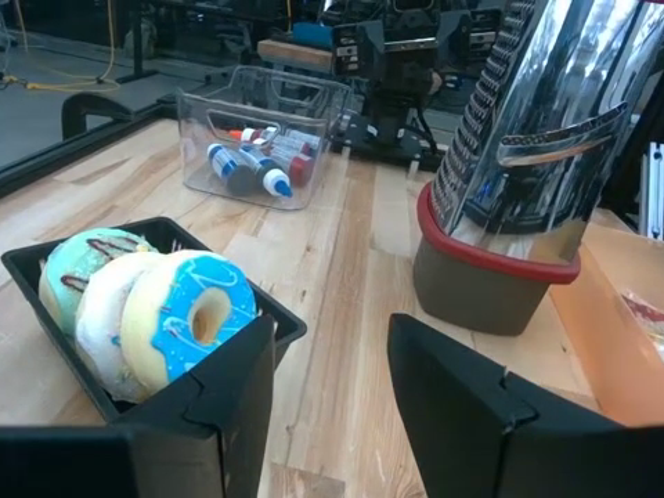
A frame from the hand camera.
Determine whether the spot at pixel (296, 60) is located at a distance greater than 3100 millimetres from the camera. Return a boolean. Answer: false
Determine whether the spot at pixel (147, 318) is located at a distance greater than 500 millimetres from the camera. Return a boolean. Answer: false
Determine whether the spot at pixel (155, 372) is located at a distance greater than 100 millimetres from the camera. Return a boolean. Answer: true
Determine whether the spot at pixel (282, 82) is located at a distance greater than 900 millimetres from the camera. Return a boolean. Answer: false
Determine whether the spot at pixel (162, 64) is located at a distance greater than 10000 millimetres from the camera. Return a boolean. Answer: false
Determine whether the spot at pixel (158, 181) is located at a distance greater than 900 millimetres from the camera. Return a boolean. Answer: false
